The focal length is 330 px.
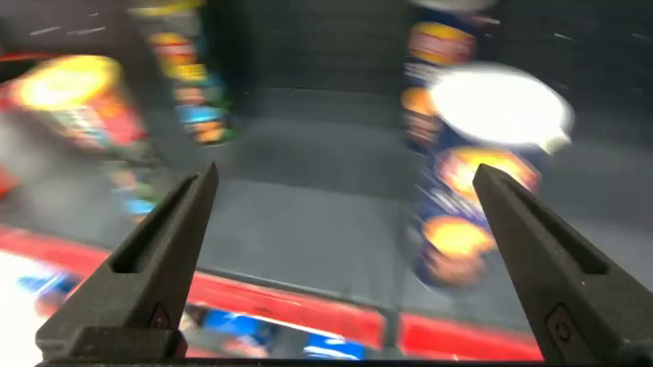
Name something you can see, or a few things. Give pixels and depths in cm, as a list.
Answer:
- blue can (457, 209): 24.8 cm
- striped cans (189, 92): 45.9 cm

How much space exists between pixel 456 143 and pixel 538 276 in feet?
0.465

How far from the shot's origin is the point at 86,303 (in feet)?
0.223

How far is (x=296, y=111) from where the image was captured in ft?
1.826

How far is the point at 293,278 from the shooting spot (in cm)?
35.9

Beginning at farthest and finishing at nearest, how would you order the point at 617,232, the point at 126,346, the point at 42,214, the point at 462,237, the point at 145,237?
1. the point at 42,214
2. the point at 617,232
3. the point at 462,237
4. the point at 145,237
5. the point at 126,346

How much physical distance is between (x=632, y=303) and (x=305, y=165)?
0.418 metres

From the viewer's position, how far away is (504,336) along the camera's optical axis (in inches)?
11.69

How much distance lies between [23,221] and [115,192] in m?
0.122

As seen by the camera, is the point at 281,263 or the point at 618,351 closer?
the point at 618,351

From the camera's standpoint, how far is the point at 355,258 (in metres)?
0.367

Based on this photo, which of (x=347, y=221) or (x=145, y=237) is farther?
(x=347, y=221)

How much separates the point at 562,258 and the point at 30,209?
612mm

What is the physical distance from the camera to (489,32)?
43.3 centimetres

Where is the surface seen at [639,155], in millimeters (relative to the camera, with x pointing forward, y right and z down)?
(417, 399, -35)

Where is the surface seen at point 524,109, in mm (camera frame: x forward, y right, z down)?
(207, 126, -46)

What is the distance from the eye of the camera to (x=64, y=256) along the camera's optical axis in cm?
41.8

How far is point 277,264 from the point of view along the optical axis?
37.3 cm
